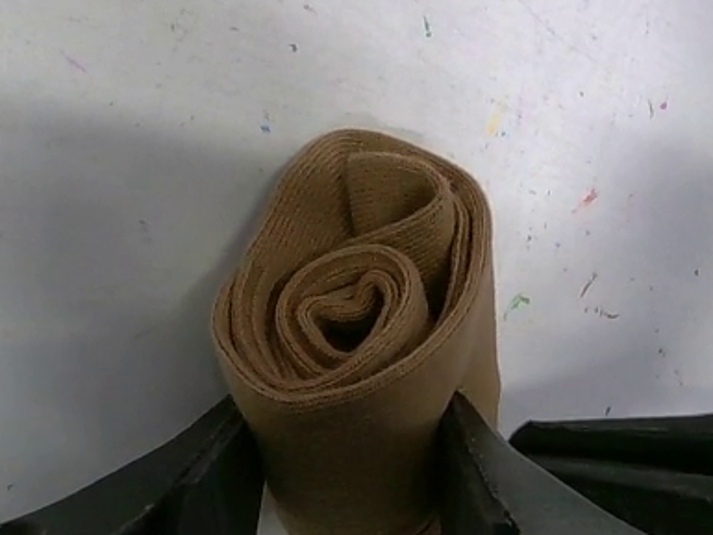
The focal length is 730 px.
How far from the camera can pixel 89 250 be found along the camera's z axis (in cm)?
13.4

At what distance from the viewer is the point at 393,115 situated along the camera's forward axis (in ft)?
0.549

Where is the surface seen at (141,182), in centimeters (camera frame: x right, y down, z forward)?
(-4.0, -1.6, 13.7)

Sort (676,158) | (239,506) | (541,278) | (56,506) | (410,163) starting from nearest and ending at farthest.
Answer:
(56,506), (239,506), (410,163), (541,278), (676,158)

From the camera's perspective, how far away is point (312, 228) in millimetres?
148

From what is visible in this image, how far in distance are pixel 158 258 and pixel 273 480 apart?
4.8cm

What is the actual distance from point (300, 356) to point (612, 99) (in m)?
0.135

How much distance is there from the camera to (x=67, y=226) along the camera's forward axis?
0.429 ft

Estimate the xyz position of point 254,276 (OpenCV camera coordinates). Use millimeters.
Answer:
(-19, 2, 137)

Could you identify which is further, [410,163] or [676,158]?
[676,158]

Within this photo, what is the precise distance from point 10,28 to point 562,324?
0.537 feet

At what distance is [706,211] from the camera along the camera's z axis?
0.832 feet

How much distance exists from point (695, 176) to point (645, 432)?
0.120 meters

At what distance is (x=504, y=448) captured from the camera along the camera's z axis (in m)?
0.105

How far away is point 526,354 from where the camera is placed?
212 mm

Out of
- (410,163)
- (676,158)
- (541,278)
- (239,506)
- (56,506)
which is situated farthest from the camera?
(676,158)

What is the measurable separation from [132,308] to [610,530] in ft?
0.321

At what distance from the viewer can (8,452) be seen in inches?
5.19

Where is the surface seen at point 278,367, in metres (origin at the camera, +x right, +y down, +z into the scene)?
(-0.014, 0.018, 0.128)

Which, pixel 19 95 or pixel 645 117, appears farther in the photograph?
pixel 645 117

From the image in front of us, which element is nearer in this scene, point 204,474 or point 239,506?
point 204,474

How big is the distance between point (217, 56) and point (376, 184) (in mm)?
39

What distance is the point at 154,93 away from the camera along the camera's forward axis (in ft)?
0.444
